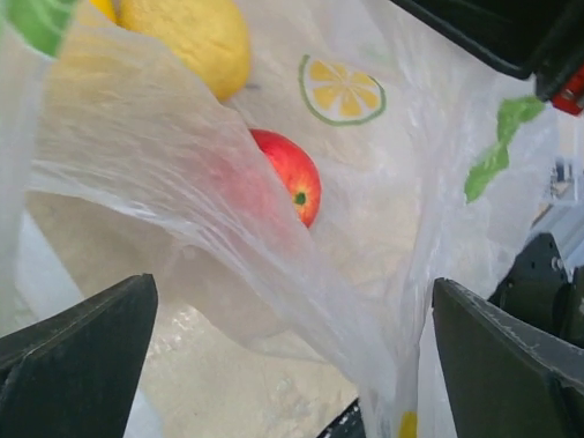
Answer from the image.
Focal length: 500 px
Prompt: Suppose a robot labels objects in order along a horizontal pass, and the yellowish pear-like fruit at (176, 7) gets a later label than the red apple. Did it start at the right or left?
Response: Right.

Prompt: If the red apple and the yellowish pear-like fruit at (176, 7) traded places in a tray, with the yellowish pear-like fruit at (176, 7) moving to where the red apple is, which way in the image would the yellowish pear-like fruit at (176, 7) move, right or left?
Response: Right.

